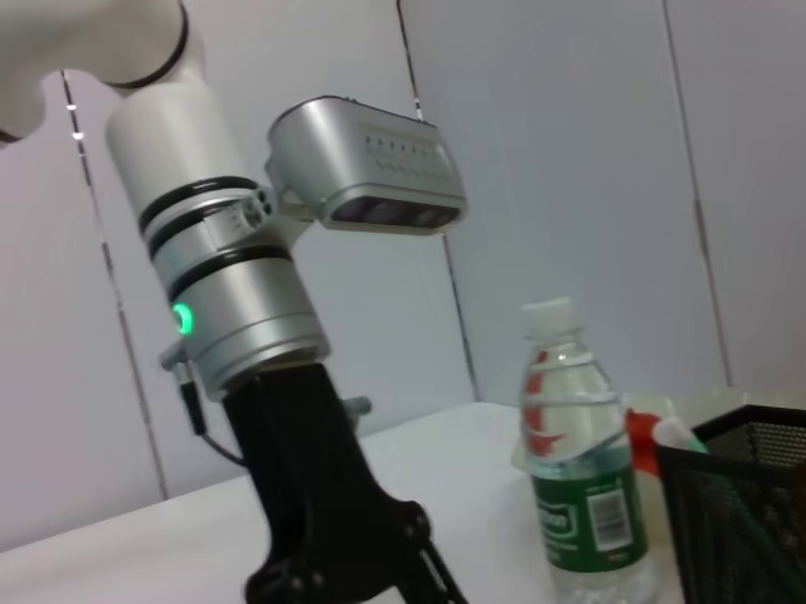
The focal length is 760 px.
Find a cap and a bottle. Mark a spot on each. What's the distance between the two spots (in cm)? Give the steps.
Cap: pixel (549, 320), depth ≈ 42.5 cm
Bottle: pixel (572, 412), depth ≈ 42.0 cm
Gap across the image ≈ 5.2 cm
Depth gap = 42.5 - 42.0 = 0.5 cm
Total distance = √(gap across the image² + depth gap²) = √(5.2² + 0.5²) = 5.2 cm
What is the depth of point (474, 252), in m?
0.95
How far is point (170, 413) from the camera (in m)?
0.87
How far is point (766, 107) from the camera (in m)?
0.57
